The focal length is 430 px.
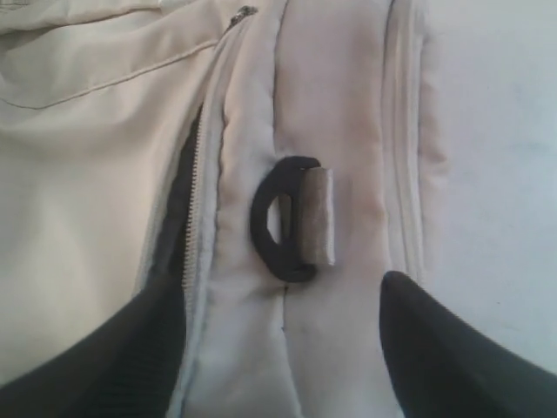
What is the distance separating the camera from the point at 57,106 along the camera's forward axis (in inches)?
13.36

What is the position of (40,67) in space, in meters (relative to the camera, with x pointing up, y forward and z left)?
(0.099, 0.352, 0.193)

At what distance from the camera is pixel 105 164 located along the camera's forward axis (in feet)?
1.056

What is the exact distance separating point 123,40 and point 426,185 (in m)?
0.268

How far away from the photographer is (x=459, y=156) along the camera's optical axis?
351 mm

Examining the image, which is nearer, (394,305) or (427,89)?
(394,305)

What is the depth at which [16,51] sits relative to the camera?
0.360m

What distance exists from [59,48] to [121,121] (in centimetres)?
9.3

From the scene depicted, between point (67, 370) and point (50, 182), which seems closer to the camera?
point (67, 370)

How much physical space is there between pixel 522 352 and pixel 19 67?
438 millimetres

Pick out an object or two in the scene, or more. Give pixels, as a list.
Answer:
- black plastic ring [261, 218]

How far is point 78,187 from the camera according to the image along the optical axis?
32.0 cm

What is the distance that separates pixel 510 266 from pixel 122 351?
310 millimetres

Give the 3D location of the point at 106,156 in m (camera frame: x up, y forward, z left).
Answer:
(0.025, 0.322, 0.127)

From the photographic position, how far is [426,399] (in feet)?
0.292

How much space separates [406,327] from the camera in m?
0.099

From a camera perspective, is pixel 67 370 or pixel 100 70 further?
pixel 100 70

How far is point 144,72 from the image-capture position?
0.333 m
